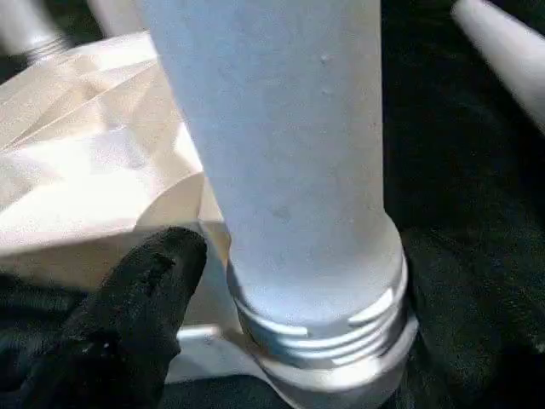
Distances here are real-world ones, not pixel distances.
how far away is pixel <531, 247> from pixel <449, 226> It comes to 0.04 metres.
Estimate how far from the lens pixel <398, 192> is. I'd estimate 0.21 metres.
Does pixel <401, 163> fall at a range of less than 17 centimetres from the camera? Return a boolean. false
